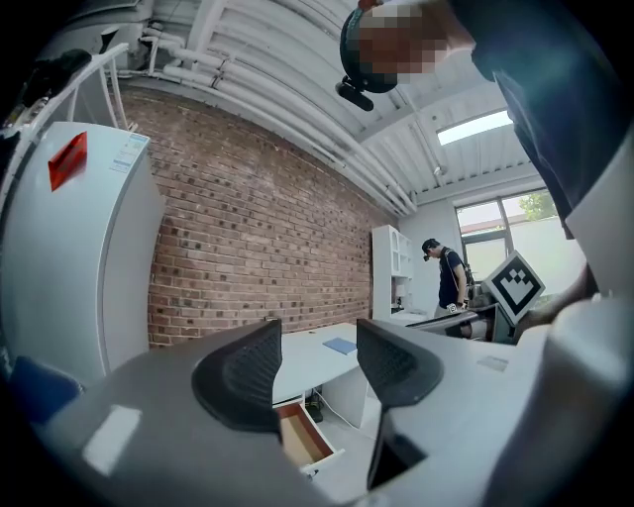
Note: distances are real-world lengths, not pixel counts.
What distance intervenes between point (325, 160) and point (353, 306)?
1.730 m

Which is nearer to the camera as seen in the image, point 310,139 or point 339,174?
point 310,139

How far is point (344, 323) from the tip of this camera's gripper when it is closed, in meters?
1.530

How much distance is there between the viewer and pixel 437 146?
1.499 meters

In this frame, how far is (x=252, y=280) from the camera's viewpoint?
95.5 cm

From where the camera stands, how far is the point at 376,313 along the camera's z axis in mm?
1689

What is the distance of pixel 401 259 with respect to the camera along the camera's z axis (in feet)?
6.597

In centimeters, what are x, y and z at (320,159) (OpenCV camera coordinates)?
(-0.9, -104.9, 160.0)

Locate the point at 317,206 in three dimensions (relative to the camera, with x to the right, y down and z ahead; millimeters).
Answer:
(-37, -427, 1458)

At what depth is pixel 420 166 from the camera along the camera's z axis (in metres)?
1.967

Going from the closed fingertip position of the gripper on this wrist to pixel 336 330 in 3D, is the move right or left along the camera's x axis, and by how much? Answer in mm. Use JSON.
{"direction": "right", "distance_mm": 123}

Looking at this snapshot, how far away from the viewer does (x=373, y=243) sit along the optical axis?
1917 millimetres

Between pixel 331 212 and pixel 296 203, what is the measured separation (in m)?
0.436

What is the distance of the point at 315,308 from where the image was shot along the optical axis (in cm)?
127.1

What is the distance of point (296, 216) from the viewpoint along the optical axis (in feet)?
4.180

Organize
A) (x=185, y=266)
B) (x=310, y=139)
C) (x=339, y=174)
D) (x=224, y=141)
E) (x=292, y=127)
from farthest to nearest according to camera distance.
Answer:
(x=339, y=174) > (x=310, y=139) > (x=292, y=127) > (x=224, y=141) > (x=185, y=266)

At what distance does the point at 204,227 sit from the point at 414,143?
8.148ft

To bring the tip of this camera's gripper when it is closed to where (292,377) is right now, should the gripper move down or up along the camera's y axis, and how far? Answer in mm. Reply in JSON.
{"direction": "down", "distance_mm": 496}

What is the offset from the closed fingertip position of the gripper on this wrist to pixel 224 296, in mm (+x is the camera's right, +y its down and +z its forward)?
(-617, 247, 710)

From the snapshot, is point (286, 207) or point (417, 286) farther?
point (417, 286)

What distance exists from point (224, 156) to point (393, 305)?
8.646 ft

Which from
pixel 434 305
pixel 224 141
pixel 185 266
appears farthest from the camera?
pixel 434 305

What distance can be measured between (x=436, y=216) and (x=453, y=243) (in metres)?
0.603

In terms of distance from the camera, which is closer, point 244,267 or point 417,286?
point 244,267

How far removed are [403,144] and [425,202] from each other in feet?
4.569

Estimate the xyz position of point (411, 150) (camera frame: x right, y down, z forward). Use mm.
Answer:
(1267, -1393, 1677)

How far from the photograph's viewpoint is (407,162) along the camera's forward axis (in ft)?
6.325
